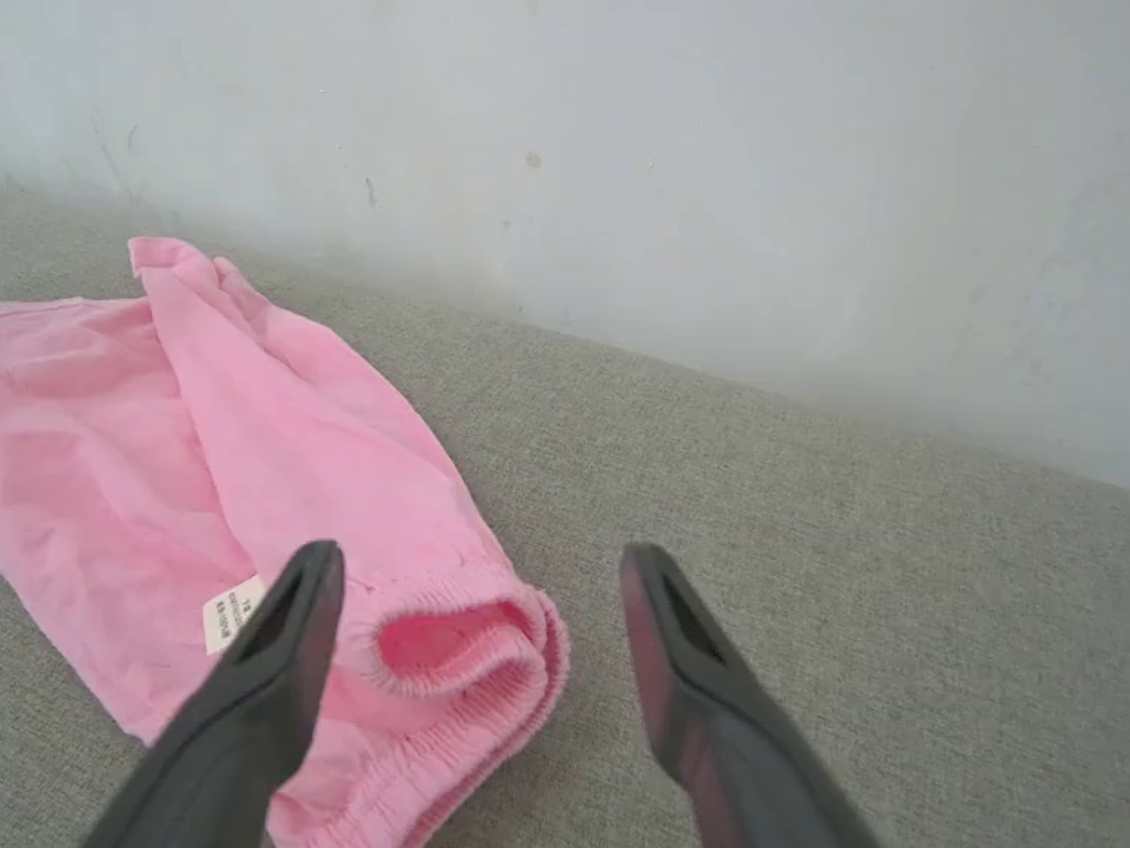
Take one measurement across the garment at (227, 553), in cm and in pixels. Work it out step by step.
Actual size ≈ 15.8 cm
Endpoints: (91, 690), (393, 388)
Size in the image = √((393 − 91)² + (690 − 388)²) = 427 px
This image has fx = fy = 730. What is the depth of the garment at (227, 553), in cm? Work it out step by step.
Depth = focal length × actual size ÷ size in the image = 730 × 15.8 ÷ 427 = 27.0 cm
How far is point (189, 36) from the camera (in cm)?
47.1
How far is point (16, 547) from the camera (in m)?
0.26
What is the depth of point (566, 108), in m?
0.41
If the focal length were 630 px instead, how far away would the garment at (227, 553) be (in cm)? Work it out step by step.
Depth = focal length × actual size ÷ size in the image = 630 × 15.8 ÷ 427 = 23.3 cm
